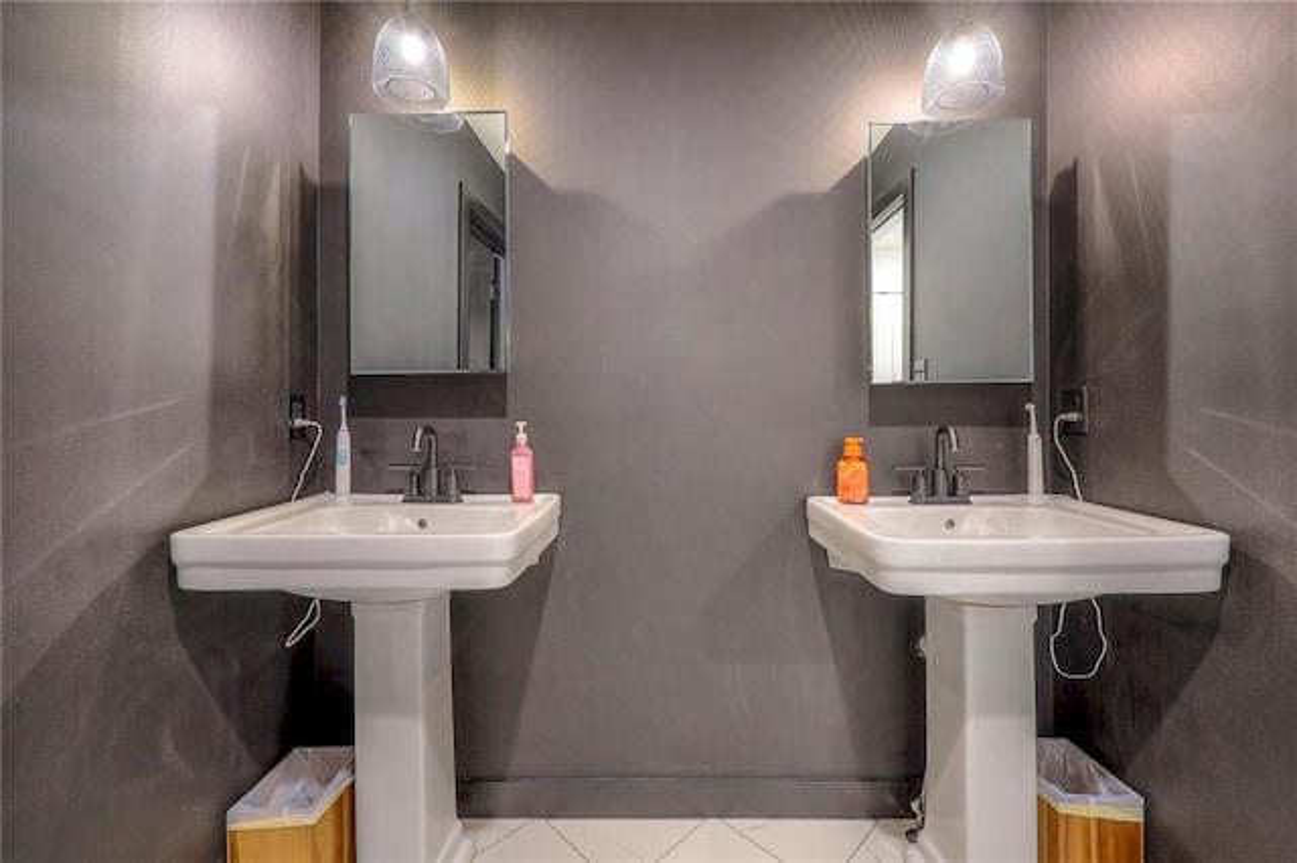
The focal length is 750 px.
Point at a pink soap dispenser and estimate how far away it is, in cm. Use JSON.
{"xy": [521, 466], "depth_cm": 175.8}
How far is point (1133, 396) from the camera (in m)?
1.603
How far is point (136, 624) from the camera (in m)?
1.317
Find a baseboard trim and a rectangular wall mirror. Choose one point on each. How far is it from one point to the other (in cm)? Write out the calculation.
Baseboard trim: pixel (685, 799), depth: about 182.5 cm
Rectangular wall mirror: pixel (951, 252), depth: about 178.6 cm
Gap in the image plane: about 147.4 cm
Depth gap = 182.5 - 178.6 = 3.9 cm
Total distance = sqrt(gap in the image plane^2 + depth gap^2) = sqrt(147.4^2 + 3.9^2) = 147.5 cm
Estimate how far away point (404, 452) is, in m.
1.862
